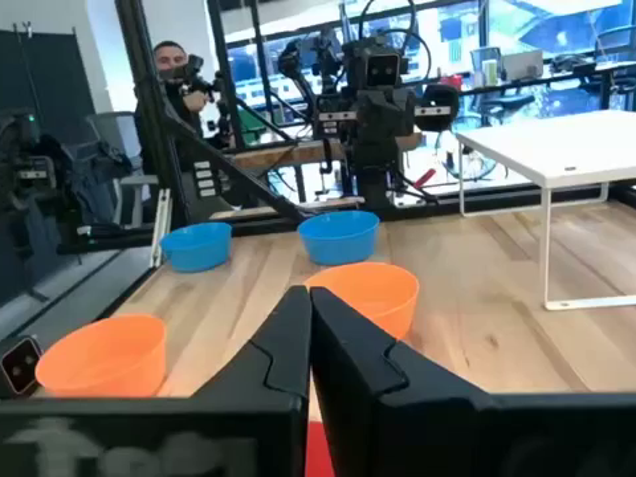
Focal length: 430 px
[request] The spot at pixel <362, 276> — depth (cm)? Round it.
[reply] About 48 centimetres.
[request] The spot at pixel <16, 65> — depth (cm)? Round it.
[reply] About 259 centimetres.
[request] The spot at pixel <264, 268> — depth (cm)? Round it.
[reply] About 64 centimetres.
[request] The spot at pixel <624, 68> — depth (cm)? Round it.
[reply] About 441 centimetres.
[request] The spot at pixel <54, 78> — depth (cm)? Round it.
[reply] About 289 centimetres.
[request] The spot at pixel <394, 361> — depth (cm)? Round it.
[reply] About 7 centimetres.
